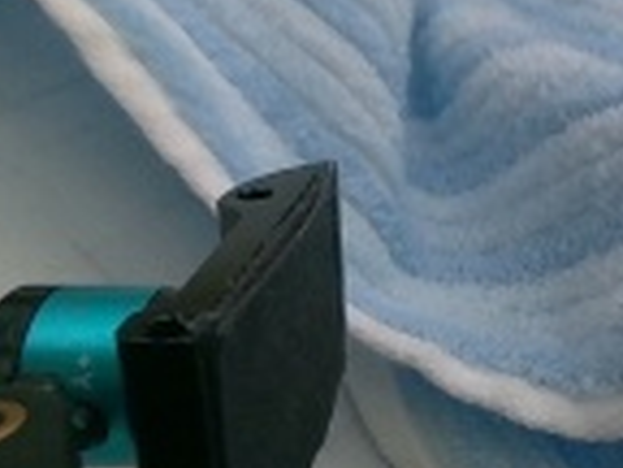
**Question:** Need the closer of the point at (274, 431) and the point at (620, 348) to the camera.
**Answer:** The point at (274, 431)

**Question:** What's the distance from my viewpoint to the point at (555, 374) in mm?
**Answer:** About 112 mm

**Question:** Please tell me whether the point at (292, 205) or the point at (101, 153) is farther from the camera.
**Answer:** The point at (101, 153)

